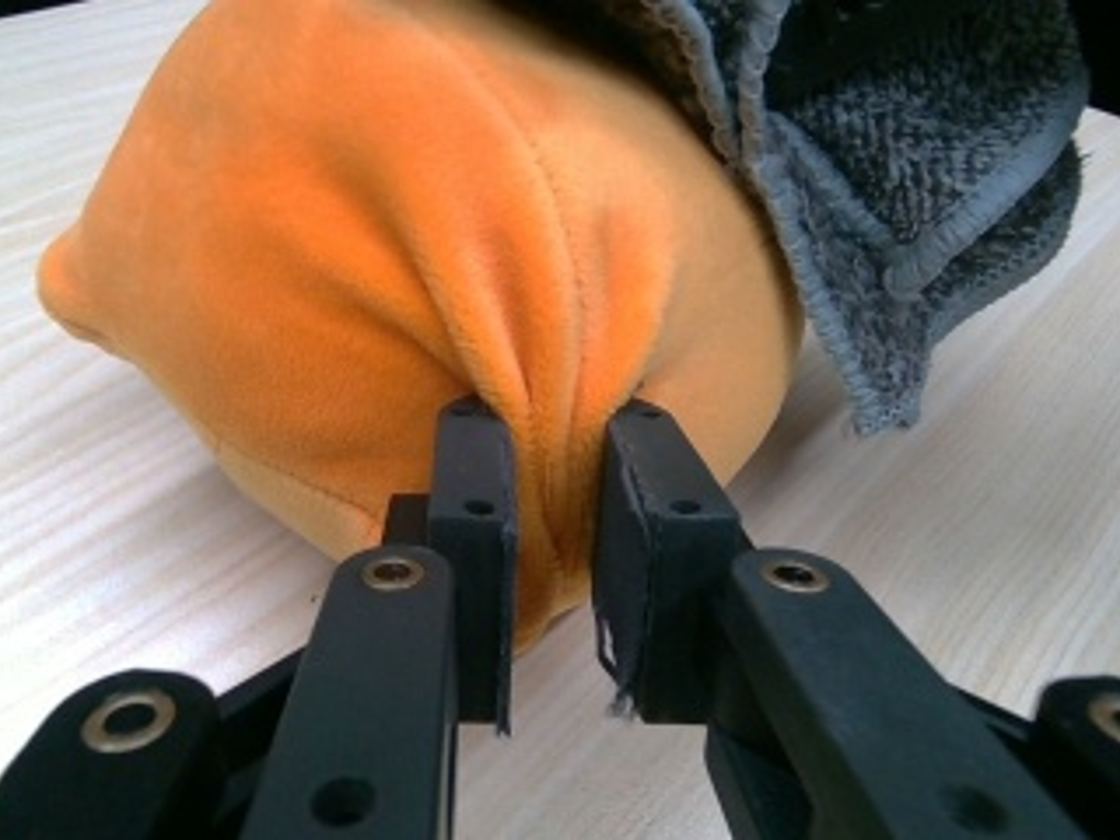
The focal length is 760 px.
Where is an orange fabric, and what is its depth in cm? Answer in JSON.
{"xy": [414, 218], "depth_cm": 8.7}
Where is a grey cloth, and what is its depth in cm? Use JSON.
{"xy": [911, 166], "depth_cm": 11.9}
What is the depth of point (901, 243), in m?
0.12
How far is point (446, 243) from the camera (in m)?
0.09
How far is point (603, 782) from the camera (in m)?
0.14
